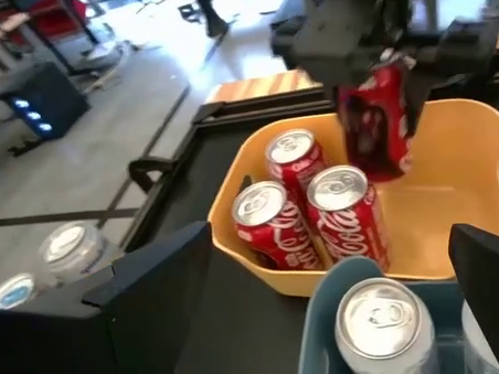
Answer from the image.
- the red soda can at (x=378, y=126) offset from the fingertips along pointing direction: 20.5 cm
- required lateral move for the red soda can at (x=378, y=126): right
